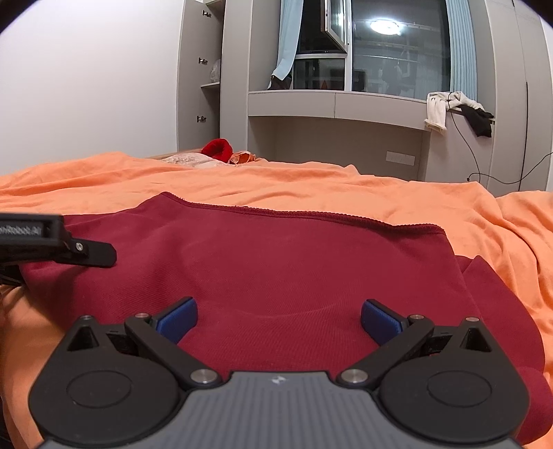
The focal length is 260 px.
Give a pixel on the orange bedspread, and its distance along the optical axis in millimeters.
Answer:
[311, 180], 541 millimeters

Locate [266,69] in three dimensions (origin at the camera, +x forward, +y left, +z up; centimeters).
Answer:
(179.1, 10.3, 143.1)

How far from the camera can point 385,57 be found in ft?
5.896

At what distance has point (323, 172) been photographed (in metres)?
0.568

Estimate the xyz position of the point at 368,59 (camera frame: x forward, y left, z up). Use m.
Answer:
(1.864, -0.842, 1.714)

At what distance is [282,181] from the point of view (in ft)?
1.808

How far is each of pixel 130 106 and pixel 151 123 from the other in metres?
0.228

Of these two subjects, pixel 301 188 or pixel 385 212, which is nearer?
pixel 385 212

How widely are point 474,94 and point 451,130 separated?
629 millimetres

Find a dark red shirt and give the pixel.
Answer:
(277, 269)

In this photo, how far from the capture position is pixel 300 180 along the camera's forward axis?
54.9 cm

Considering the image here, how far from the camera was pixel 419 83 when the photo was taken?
178.3 cm

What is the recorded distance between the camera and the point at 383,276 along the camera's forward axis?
0.569 ft

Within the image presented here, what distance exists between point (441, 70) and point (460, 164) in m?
1.208

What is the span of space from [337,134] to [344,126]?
0.094 metres

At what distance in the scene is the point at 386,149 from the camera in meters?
1.907

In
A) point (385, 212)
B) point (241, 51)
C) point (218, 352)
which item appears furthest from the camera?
point (241, 51)

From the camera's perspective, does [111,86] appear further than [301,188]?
Yes

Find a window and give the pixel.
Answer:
(397, 45)

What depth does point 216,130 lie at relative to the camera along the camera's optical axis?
2164mm
